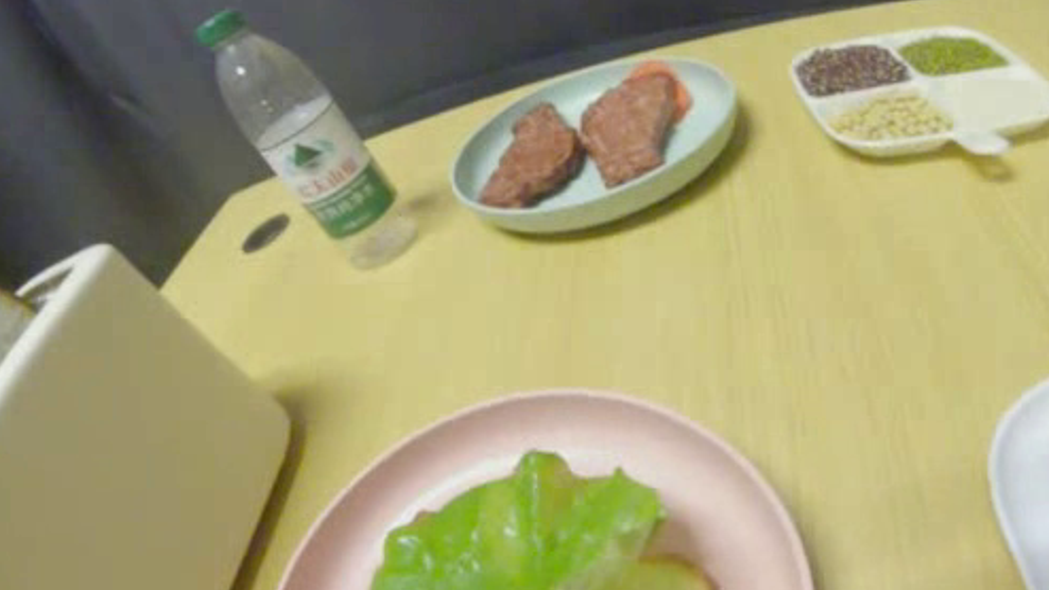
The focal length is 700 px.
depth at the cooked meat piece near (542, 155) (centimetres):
47.9
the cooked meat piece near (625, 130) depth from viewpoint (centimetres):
45.7
